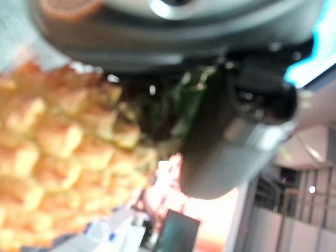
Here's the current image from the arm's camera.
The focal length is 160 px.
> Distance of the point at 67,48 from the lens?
2.3 inches
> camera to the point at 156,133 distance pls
3.8 inches
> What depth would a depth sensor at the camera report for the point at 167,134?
3.8 inches
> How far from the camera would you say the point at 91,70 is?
3.3 inches
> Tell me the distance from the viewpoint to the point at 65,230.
3.7 inches
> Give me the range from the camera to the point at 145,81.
3.5 inches
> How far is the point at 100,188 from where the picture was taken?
3.5 inches
